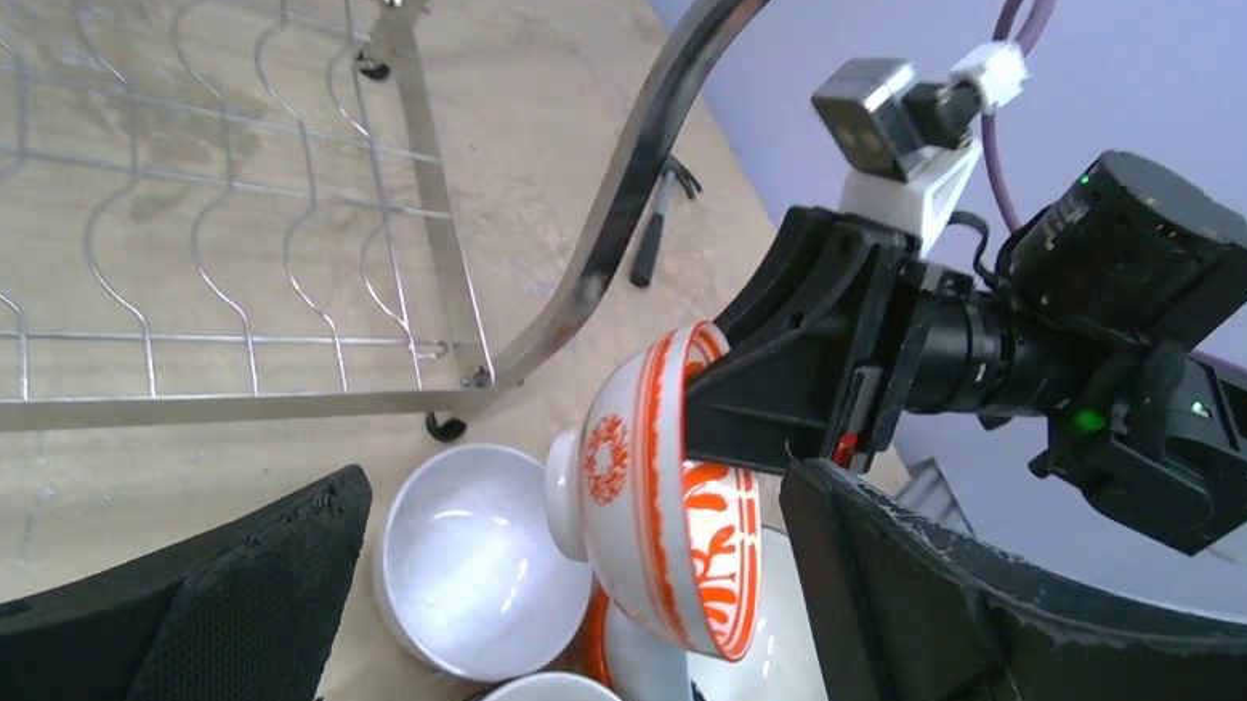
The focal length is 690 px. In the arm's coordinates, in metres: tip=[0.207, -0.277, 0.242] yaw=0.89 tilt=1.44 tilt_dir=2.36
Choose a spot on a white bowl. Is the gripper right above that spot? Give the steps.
White bowl: pixel (480, 589)
Going straight down, the gripper lands at: (288, 643)
Offset right in the picture ~ 0.087 m
Offset up in the picture ~ 0.037 m
Picture right, in the arm's axes = (cos(yaw), sin(yaw)) = (cos(0.89), sin(0.89)) = (0.629, 0.777)
Picture up, in the arm's axes = (-sin(yaw), cos(yaw)) = (-0.777, 0.629)
Move = offset right * picture right + offset up * picture up = 0.087 * (0.629, 0.777) + 0.037 * (-0.777, 0.629) = (0.026, 0.091) m
Goal = tip + move = (0.207, -0.277) + (0.026, 0.091) = (0.233, -0.186) m
Length of the move = sqrt(0.026**2 + 0.091**2) = 0.095 m
Lined up (within 0.02 m)? 0.095 >= 0.02, so no
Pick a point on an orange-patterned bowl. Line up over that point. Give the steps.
Orange-patterned bowl: pixel (654, 514)
Going straight down, the gripper lands at: (288, 643)
Offset right in the picture ~ 0.047 m
Offset up in the picture ~ 0.012 m
Picture right, in the arm's axes = (cos(yaw), sin(yaw)) = (cos(0.89), sin(0.89)) = (0.629, 0.777)
Picture up, in the arm's axes = (-sin(yaw), cos(yaw)) = (-0.777, 0.629)
Move = offset right * picture right + offset up * picture up = 0.047 * (0.629, 0.777) + 0.012 * (-0.777, 0.629) = (0.020, 0.044) m
Goal = tip + move = (0.207, -0.277) + (0.020, 0.044) = (0.227, -0.233) m
Length of the move = sqrt(0.020**2 + 0.044**2) = 0.048 m
Lined up before the move (within 0.02 m)? 0.048 >= 0.02, so no
